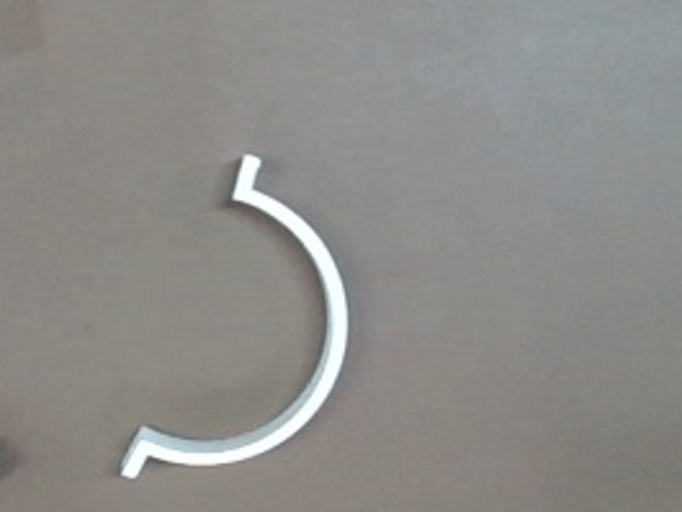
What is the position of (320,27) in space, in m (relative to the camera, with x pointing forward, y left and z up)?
(0.580, 0.014, 0.129)

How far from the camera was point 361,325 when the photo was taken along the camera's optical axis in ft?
1.94

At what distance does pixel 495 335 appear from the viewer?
0.60m

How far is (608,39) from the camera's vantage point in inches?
23.97

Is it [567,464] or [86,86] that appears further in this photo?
[567,464]

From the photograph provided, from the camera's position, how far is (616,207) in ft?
2.01

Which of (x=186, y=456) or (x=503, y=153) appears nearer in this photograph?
(x=186, y=456)

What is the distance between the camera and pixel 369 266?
58.9 cm

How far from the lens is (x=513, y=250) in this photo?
1.981 ft

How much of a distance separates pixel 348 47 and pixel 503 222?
5.29 inches

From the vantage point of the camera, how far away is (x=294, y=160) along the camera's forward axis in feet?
1.90

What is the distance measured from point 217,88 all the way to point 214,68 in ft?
0.04

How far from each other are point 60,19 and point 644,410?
41.0cm

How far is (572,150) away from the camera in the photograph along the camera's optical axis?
1.994 feet

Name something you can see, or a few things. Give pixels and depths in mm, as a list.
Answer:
- white C-shaped strip [335, 330]: 570 mm

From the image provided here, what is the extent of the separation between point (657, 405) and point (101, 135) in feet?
1.19

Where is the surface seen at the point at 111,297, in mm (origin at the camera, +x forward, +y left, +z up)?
(563, 132, -23)
